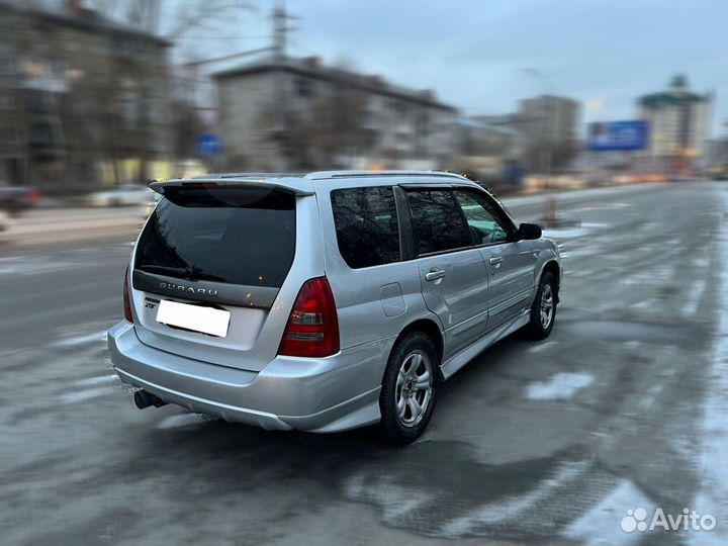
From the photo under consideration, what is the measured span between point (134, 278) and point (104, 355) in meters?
2.17

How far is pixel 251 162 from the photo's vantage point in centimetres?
5350

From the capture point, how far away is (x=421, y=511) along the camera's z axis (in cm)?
296

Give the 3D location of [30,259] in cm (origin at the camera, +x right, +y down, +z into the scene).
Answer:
(-689, -28, 1218)

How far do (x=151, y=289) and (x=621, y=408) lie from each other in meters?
3.33

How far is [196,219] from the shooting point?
3.44 m

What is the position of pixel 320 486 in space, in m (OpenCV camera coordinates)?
(-0.24, 1.16, 3.20)

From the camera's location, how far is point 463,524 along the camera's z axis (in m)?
2.85

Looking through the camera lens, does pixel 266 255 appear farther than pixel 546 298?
No

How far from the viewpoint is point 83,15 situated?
102 ft

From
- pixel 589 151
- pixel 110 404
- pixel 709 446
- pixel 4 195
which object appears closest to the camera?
pixel 709 446

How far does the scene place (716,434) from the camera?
3.80 meters

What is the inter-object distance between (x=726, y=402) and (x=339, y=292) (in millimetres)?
3182

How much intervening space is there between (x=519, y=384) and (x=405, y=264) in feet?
5.75

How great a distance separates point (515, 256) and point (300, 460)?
8.58 ft

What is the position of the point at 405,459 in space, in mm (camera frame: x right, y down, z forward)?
(249, 1107, 3494)

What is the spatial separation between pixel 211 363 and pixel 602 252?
1135cm

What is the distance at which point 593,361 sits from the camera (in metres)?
5.32

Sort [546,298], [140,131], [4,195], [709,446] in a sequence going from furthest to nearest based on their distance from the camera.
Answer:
[140,131], [4,195], [546,298], [709,446]

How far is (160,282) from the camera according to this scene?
3457 millimetres

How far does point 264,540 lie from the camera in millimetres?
2727

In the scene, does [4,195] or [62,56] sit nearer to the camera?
[4,195]

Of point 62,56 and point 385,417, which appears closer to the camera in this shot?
point 385,417
